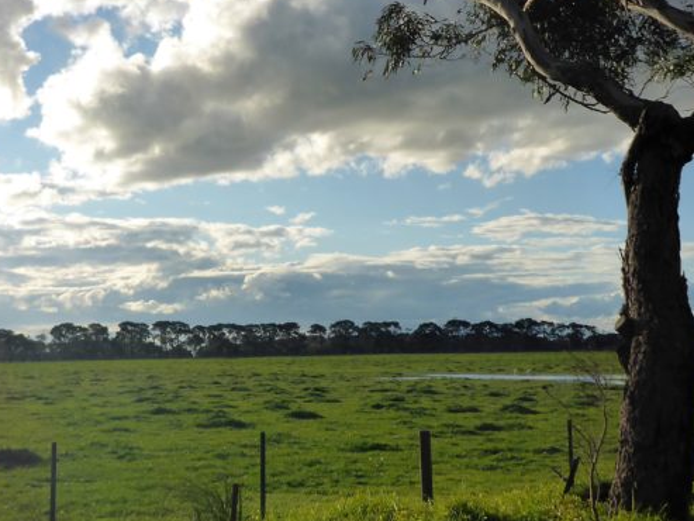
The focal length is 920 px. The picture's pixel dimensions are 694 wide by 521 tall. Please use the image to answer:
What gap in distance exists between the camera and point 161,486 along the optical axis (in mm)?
30317

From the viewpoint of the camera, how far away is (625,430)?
13.8 metres

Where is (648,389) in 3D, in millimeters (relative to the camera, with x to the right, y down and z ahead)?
(4368, 1858, 13742)

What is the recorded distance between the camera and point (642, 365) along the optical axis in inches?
544

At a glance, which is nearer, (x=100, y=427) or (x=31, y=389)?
(x=100, y=427)

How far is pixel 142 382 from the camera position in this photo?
7865 centimetres

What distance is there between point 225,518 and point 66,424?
34623 mm

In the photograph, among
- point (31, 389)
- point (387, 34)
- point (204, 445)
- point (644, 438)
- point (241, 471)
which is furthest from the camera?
point (31, 389)

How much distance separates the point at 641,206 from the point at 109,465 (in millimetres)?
26085

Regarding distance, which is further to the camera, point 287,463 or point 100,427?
point 100,427

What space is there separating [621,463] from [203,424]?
35499 mm

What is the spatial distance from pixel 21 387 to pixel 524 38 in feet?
212

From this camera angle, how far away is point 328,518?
47.5 ft

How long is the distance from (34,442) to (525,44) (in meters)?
31.4

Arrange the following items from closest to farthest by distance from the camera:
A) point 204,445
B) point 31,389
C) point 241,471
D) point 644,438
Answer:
1. point 644,438
2. point 241,471
3. point 204,445
4. point 31,389

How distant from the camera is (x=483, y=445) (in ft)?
126

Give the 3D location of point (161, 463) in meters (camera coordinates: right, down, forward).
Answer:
(-7.08, 7.70, 35.02)

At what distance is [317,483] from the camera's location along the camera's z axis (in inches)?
1209

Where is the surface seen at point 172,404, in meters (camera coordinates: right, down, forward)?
(-10.75, 8.82, 56.46)

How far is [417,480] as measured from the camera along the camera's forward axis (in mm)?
30710

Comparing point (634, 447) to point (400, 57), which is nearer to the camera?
point (634, 447)

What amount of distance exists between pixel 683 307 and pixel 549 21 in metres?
8.99

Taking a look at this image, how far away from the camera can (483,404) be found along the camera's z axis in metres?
55.6
